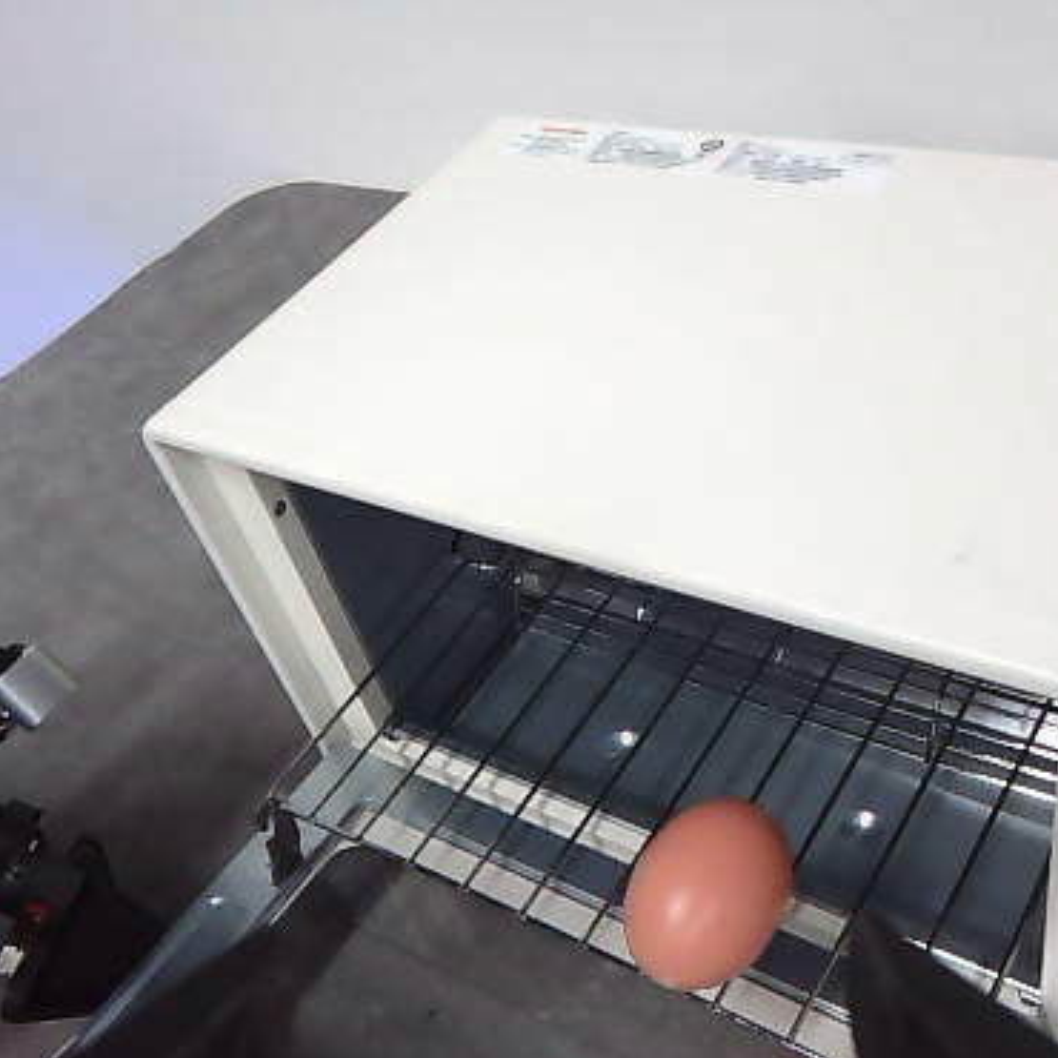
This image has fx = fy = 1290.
Would you mind estimating how wide the reddish-brown egg is?

around 4.4 centimeters

Depth reading at the cream toaster oven?

around 35.9 centimeters

